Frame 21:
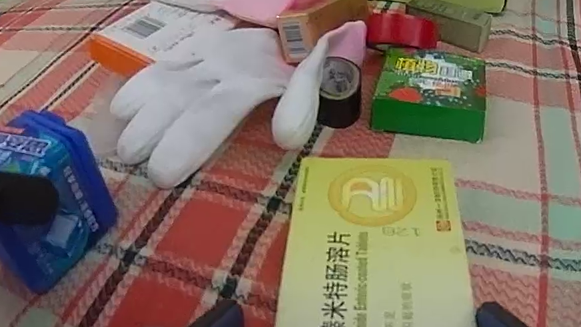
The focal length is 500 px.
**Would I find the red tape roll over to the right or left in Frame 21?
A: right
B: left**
A: right

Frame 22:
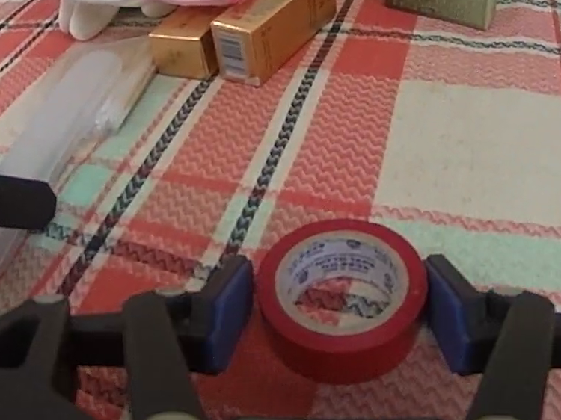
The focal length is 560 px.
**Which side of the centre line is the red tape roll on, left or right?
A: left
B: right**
B: right

